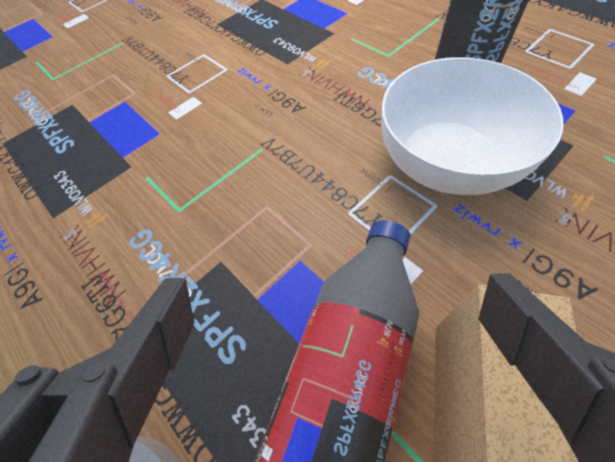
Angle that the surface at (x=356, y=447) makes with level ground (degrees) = 28°
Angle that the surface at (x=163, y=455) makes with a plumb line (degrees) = 1°
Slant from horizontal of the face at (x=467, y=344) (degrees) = 90°
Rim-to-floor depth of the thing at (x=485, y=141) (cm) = 5.2 cm
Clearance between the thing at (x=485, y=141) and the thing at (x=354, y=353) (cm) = 5.1 cm
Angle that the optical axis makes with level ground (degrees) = 59°
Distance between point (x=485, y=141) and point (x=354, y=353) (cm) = 25.5 cm
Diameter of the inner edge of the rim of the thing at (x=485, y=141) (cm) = 13.5 cm
